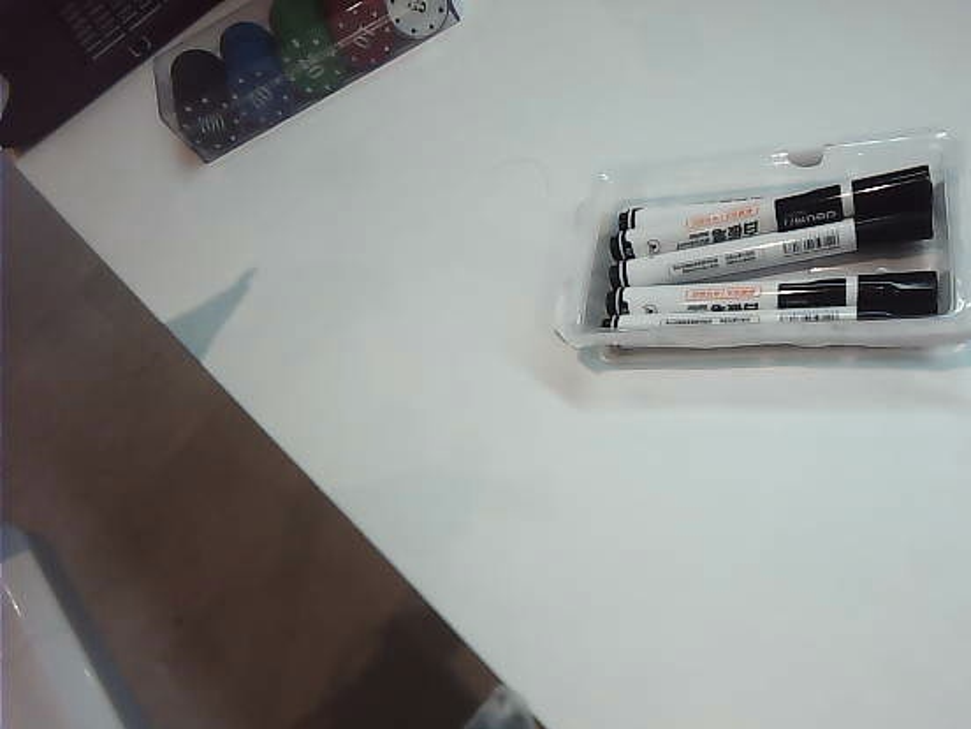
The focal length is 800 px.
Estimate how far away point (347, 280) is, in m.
0.457
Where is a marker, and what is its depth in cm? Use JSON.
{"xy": [655, 229], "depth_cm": 38.2}
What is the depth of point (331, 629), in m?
0.361
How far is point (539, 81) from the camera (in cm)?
48.7
